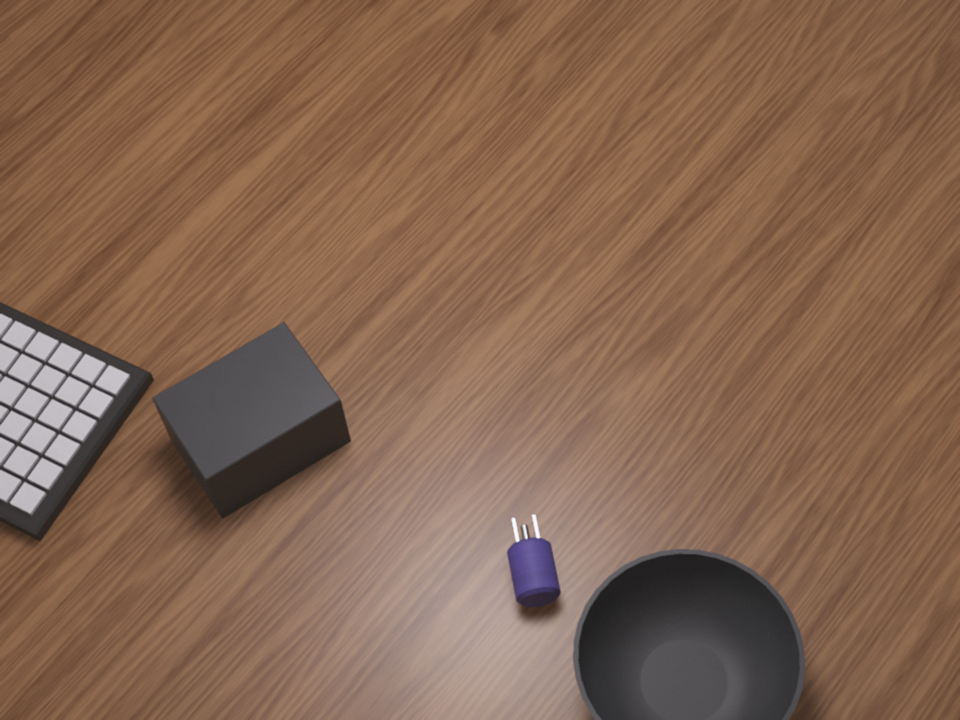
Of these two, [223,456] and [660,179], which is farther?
[660,179]

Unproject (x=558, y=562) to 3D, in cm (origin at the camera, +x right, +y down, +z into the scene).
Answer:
(4.8, 12.5, 103.9)

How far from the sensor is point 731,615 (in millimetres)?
1000

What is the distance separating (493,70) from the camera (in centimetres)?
123.4

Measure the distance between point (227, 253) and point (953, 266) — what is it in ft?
1.62

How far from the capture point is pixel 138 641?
1026 millimetres

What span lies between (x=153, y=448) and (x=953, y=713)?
0.52 meters

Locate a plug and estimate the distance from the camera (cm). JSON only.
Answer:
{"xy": [533, 569], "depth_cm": 100.8}

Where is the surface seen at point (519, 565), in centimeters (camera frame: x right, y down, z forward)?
(2.4, 12.4, 101.3)

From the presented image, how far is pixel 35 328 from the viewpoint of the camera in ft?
3.69

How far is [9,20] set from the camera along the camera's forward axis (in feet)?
4.20

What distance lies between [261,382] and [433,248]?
7.00 inches

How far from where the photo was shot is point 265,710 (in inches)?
39.39

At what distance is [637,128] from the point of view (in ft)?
3.94

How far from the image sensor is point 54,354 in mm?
1110

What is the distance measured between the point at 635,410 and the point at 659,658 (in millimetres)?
169

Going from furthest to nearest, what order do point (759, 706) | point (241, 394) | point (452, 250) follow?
1. point (452, 250)
2. point (241, 394)
3. point (759, 706)

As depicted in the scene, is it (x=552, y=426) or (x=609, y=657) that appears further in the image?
(x=552, y=426)
